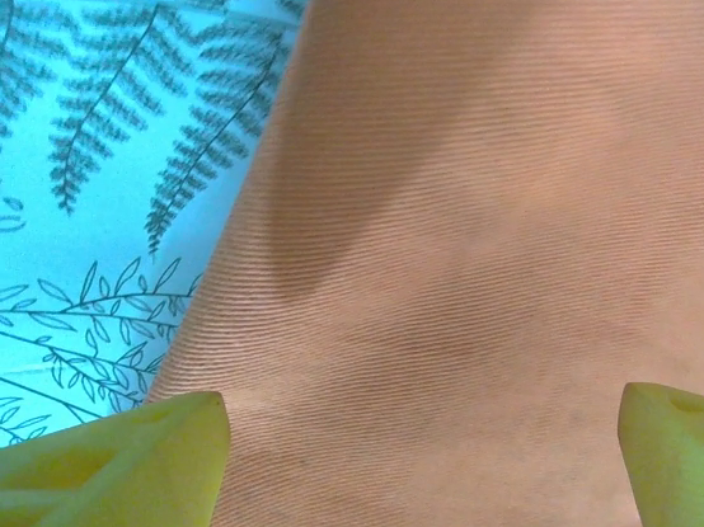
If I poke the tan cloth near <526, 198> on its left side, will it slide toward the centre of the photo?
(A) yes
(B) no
B

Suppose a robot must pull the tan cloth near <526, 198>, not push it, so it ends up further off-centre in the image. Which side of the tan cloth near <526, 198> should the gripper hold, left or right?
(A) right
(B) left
A

